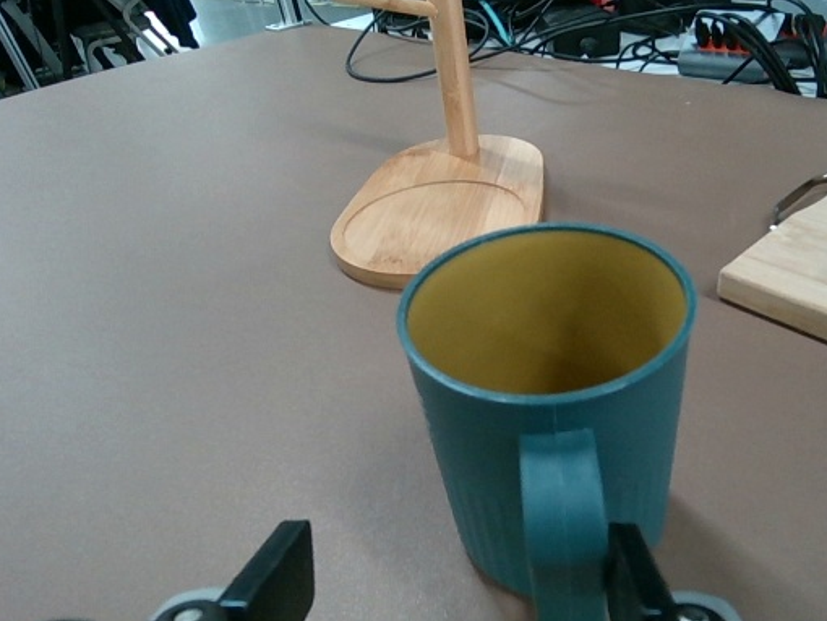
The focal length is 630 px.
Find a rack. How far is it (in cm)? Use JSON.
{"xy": [453, 64], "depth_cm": 45.3}
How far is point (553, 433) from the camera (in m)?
0.147
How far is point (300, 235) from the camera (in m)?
0.437
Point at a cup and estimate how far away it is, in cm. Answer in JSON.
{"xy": [545, 372], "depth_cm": 24.0}
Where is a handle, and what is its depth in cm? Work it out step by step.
Position in the image: (566, 545)
Edge pixels: (526, 552), (607, 544)
Size in pixels = √((607 − 526)² + (552 − 544)²) = 81 px
Actual size ≈ 1.8 cm
Distance from the camera = focal length × actual size / size in pixels = 630 × 1.8 / 81 = 14.0 cm
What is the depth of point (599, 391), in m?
0.142
